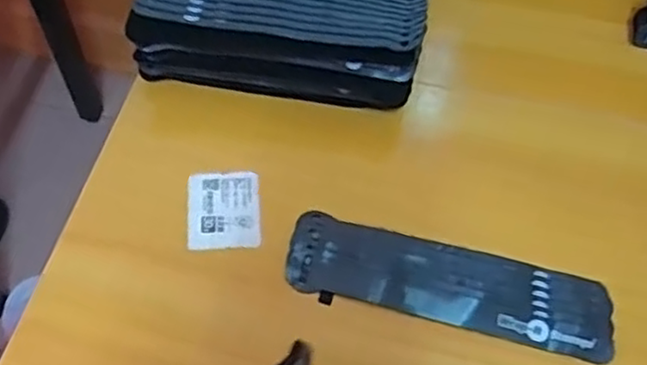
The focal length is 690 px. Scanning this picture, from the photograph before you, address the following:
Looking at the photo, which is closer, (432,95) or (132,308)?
(132,308)

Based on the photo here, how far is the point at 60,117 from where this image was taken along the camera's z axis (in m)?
1.063

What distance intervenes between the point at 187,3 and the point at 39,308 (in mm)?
231

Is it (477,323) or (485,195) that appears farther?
(485,195)

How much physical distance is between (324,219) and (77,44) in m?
0.672

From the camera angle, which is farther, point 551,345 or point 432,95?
point 432,95

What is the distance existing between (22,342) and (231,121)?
0.232m

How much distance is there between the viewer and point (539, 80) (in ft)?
1.864

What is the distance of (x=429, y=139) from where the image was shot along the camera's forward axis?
0.575 meters

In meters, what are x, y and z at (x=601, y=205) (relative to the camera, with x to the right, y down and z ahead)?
(0.200, 0.016, 0.522)

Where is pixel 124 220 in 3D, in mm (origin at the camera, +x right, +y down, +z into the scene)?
(-140, 27, 472)

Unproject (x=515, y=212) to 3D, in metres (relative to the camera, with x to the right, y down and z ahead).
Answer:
(0.143, 0.022, 0.535)

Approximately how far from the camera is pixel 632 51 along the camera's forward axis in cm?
56.7

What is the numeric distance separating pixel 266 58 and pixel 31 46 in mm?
933

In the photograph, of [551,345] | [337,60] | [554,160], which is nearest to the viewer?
[551,345]

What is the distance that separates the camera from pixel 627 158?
0.530 meters

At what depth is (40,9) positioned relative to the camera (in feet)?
2.998

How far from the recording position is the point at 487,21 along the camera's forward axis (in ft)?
1.937

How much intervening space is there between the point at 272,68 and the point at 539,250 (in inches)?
9.23

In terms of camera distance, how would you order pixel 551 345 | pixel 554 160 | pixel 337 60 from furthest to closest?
1. pixel 554 160
2. pixel 337 60
3. pixel 551 345

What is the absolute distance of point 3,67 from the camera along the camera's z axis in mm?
1237

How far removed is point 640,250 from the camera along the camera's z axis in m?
0.498

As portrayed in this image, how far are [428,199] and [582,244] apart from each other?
0.370 feet
